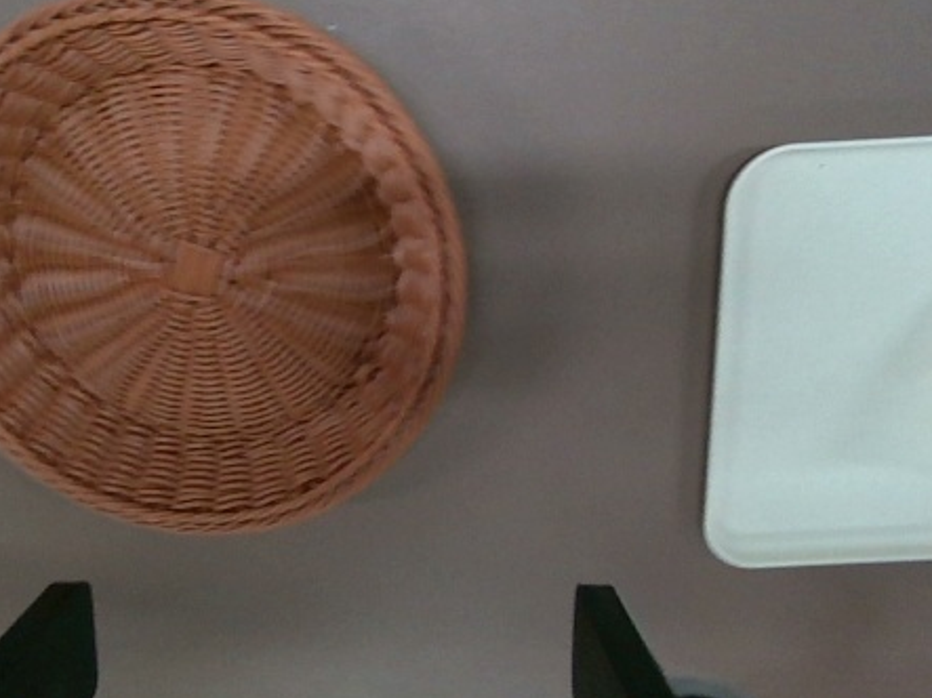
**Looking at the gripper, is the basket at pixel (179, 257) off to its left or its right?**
Left

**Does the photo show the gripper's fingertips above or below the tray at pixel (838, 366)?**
Below

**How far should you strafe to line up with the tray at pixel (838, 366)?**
27.3 centimeters to the right

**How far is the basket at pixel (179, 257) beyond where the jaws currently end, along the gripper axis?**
30.7 centimeters

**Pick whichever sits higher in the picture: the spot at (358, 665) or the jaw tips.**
The jaw tips

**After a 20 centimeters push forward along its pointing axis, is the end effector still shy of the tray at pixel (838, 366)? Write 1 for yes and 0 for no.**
1

